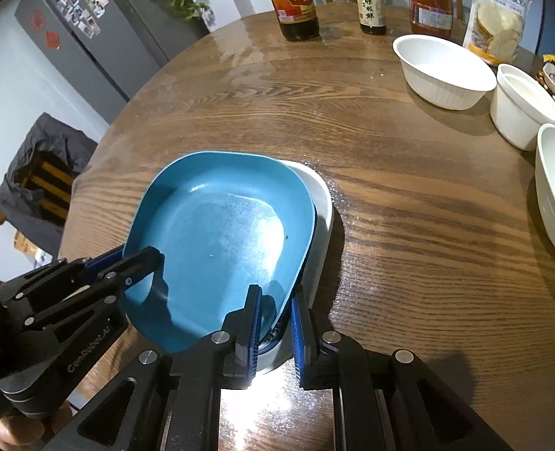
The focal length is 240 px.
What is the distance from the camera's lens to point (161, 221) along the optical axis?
0.17m

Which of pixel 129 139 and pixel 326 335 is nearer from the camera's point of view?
pixel 326 335

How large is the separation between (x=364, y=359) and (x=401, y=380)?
0.59 inches

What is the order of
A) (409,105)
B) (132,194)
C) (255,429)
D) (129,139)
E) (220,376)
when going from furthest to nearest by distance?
(129,139) → (132,194) → (409,105) → (255,429) → (220,376)

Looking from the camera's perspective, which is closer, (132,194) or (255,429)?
(255,429)

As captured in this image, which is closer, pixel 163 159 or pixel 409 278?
pixel 409 278

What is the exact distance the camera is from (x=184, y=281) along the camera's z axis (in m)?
0.15

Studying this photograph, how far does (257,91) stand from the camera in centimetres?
25.6

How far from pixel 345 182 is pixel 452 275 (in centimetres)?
10.7

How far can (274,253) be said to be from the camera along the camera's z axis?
0.466 ft

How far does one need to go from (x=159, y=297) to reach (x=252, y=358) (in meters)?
0.11

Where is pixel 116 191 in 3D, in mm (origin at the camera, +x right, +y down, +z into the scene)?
(-210, -45, 258)

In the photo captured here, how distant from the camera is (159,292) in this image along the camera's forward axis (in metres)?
0.15

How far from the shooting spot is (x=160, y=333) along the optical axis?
131 millimetres

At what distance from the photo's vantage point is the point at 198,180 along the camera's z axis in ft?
0.57

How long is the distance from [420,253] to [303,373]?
0.399 ft

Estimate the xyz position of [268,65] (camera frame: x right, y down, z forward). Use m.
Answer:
(-0.012, -0.224, 0.279)

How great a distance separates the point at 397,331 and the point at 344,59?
0.31 meters

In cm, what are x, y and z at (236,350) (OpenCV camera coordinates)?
(-1.4, 4.3, 7.3)

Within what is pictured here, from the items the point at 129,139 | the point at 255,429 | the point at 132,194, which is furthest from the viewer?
the point at 129,139

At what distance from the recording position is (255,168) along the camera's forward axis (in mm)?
154

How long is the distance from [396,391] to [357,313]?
88 mm

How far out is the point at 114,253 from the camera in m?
0.14
